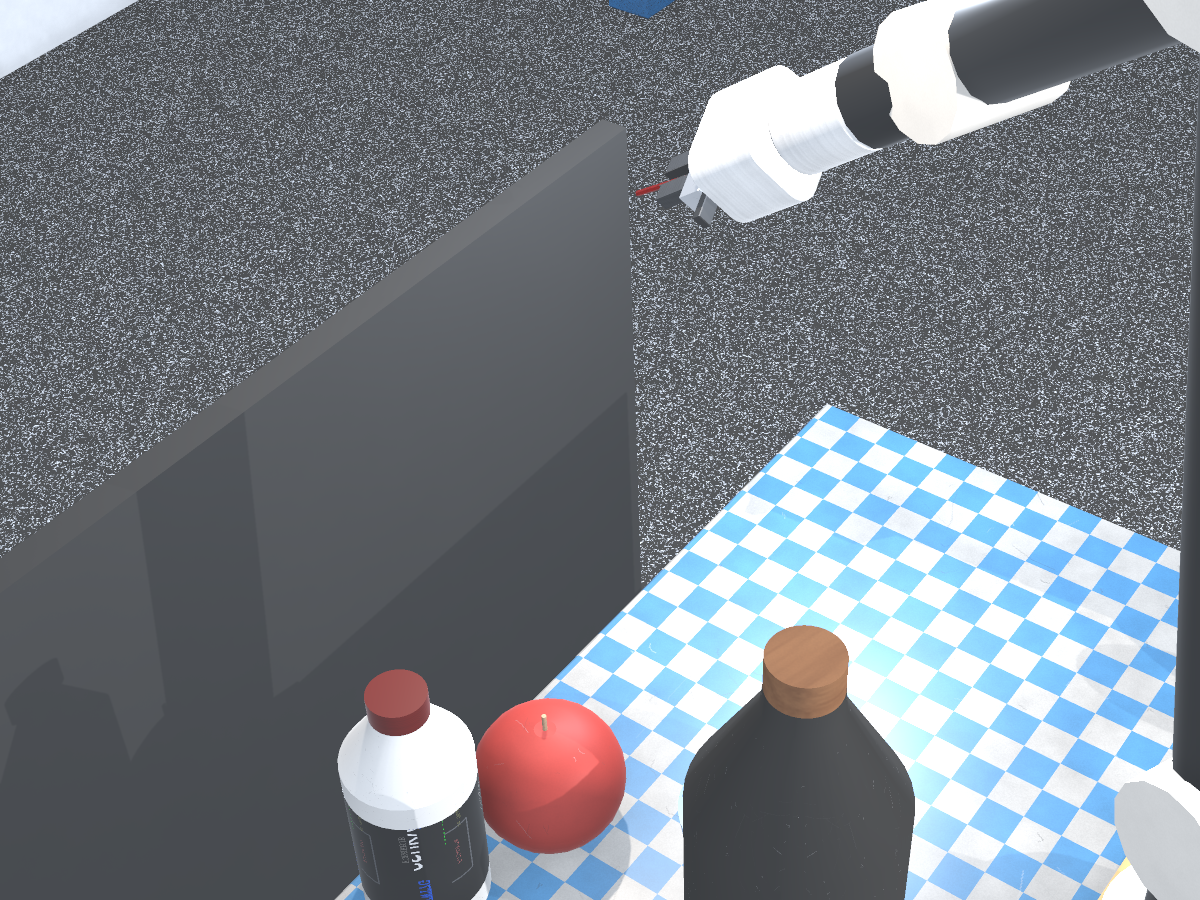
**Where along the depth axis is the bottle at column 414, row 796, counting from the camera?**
0.85 m.

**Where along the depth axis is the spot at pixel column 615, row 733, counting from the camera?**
1.02 m.

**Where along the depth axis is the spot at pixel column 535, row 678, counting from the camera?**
1.41 m.

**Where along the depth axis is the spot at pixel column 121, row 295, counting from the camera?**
2.89 m.

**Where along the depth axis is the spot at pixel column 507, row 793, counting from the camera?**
0.91 m.

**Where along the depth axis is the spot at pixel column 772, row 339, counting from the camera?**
2.74 m.

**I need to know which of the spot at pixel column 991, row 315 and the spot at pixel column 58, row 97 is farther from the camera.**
The spot at pixel column 58, row 97.

